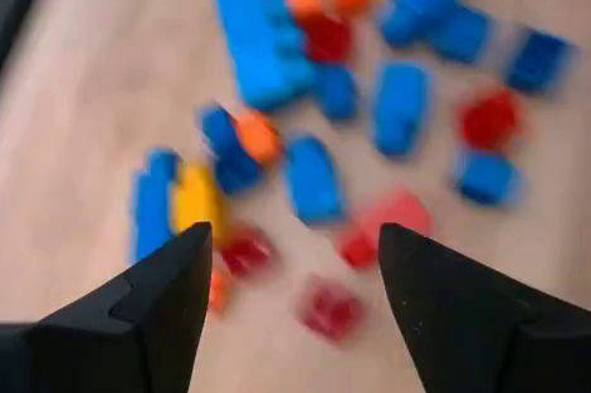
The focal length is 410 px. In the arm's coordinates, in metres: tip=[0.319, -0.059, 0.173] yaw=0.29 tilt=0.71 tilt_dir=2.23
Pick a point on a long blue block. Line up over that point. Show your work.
Long blue block: pixel (401, 94)
Where the gripper would land: (351, 281)
Error right in the image ≈ 0.042 m
Error up in the image ≈ 0.114 m
Image right, in the arm's axes = (cos(yaw), sin(yaw)) = (cos(0.29), sin(0.29)) = (0.958, 0.286)
Image up, in the arm's axes = (-sin(yaw), cos(yaw)) = (-0.286, 0.958)
Move = error right * image right + error up * image up = 0.042 * (0.958, 0.286) + 0.114 * (-0.286, 0.958) = (0.008, 0.121) m
New position = tip + move = (0.319, -0.059) + (0.008, 0.121) = (0.327, 0.062) m
Length of the move = sqrt(0.008^2 + 0.121^2) = 0.121 m
Already lined up (within 0.02 m)? 0.121 >= 0.02, so no
